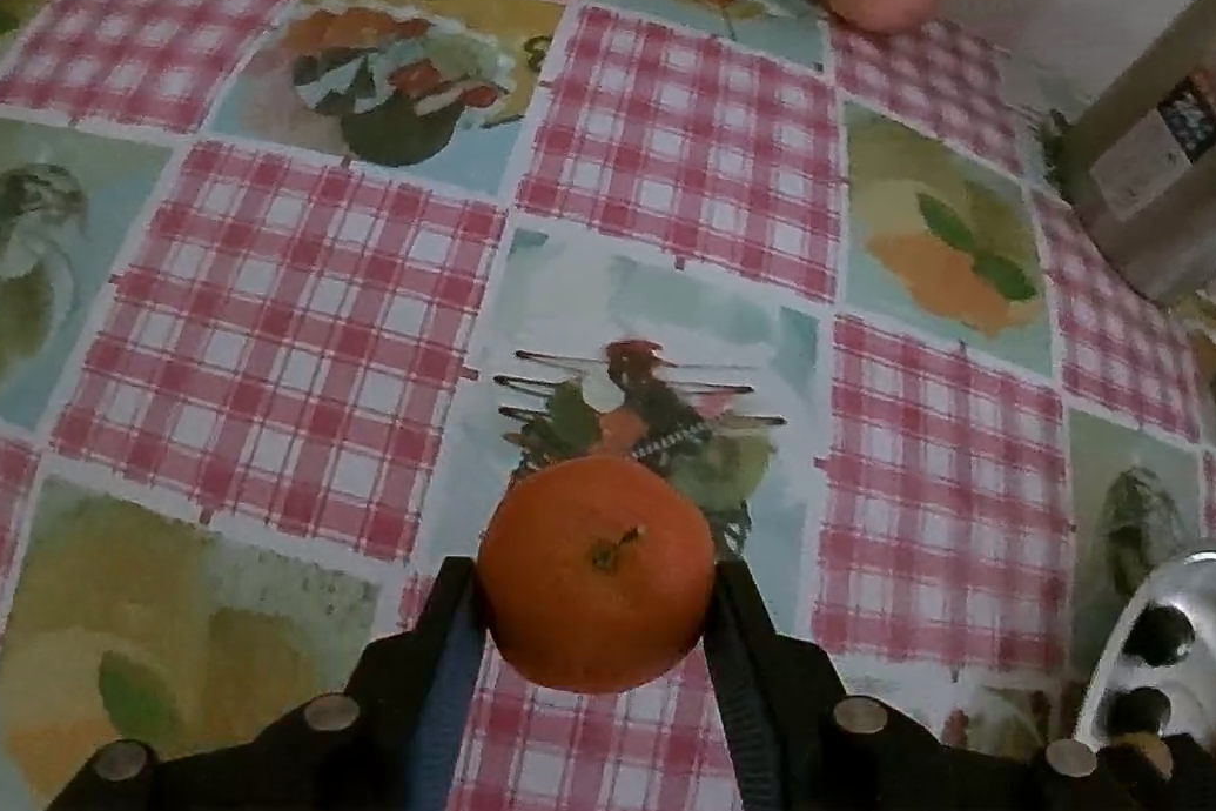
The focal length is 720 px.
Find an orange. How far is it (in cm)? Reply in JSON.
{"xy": [596, 564], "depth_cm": 10.3}
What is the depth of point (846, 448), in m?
0.236
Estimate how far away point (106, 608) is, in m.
0.168
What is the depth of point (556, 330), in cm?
23.0
